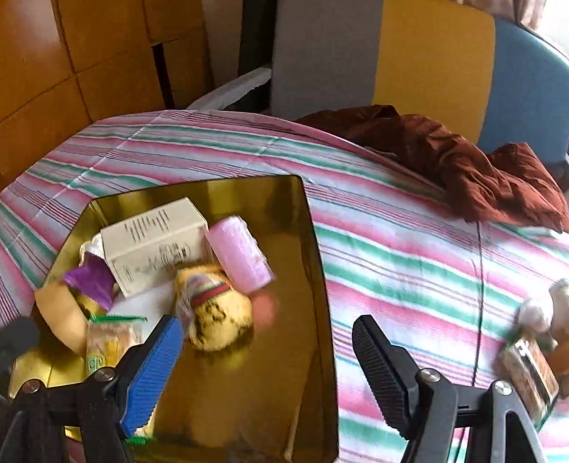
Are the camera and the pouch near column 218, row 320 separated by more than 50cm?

No

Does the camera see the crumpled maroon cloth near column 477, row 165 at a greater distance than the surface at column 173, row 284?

Yes

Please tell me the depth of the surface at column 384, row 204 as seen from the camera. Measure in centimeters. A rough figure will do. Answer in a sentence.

The surface at column 384, row 204 appears at a camera distance of 35cm.

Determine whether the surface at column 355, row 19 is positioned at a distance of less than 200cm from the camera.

Yes

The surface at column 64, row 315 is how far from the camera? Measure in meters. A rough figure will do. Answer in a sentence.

Relative to the camera, the surface at column 64, row 315 sits at a depth of 0.18m.

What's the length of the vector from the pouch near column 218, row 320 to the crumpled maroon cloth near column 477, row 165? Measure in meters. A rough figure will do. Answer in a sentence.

A straight line from the pouch near column 218, row 320 to the crumpled maroon cloth near column 477, row 165 would be 0.38m long.

